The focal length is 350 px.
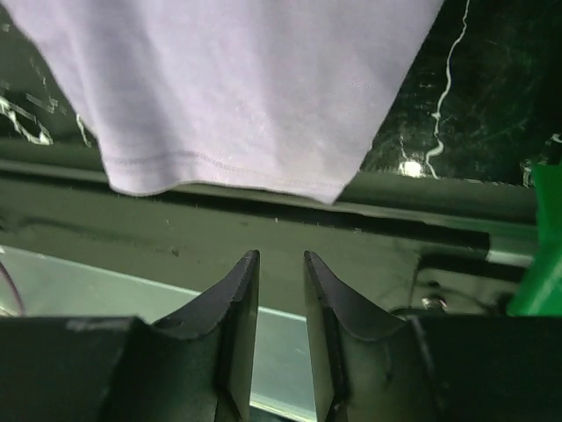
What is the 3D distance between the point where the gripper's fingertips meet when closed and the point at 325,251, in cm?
7.5

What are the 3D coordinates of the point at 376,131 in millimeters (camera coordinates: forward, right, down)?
(148, 40, -36)

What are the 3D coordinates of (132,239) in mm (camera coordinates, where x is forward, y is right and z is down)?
(292, -130, 21)

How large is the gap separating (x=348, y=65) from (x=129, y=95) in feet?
0.34

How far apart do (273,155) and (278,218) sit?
0.158 feet

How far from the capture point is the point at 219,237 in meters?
0.25

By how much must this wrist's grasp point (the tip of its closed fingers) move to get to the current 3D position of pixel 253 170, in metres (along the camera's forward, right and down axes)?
(0.040, -0.015, -0.043)

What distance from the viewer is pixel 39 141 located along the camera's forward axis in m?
0.23

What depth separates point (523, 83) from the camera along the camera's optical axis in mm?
117

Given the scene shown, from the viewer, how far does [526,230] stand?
0.17 m

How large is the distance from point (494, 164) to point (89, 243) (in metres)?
0.33

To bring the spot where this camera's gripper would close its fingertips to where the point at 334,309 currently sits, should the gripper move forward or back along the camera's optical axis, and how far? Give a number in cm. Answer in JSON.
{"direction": "back", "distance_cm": 6.4}

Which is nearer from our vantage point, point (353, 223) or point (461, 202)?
point (461, 202)

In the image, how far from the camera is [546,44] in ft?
0.35

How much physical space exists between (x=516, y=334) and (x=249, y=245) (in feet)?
0.70

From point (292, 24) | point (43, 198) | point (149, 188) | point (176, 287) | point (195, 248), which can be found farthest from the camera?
point (176, 287)

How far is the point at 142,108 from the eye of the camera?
0.17 meters

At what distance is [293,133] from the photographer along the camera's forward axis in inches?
6.39

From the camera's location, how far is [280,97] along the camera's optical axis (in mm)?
151

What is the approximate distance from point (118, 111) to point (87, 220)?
165 mm

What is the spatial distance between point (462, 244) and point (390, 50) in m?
0.11

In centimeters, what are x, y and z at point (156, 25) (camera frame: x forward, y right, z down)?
(14.3, -5.4, -8.0)

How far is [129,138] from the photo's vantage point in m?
0.17

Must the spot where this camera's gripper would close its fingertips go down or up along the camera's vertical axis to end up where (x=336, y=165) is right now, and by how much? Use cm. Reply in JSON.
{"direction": "up", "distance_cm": 4.3}

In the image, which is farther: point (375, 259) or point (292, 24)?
point (375, 259)

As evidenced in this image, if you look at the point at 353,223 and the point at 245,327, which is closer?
the point at 245,327

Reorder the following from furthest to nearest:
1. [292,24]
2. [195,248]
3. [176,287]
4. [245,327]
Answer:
[176,287]
[195,248]
[292,24]
[245,327]
